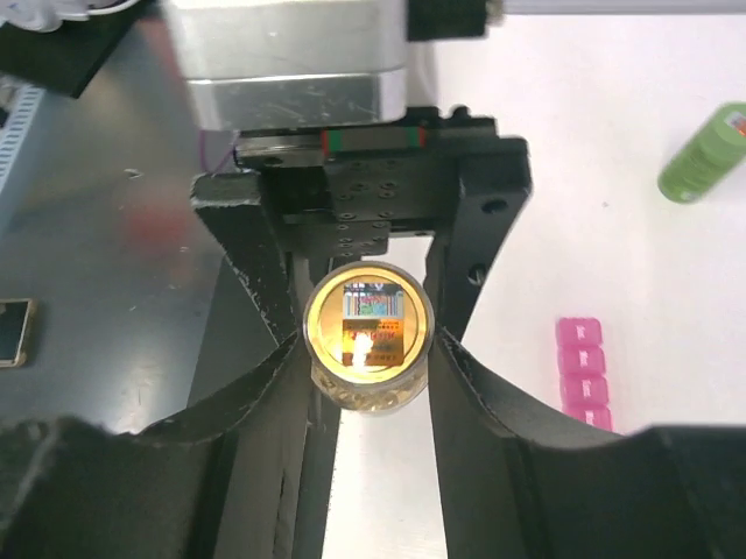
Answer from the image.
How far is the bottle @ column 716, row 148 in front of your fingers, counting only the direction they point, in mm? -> Looks like 287 mm.
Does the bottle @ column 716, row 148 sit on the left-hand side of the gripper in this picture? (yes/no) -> no
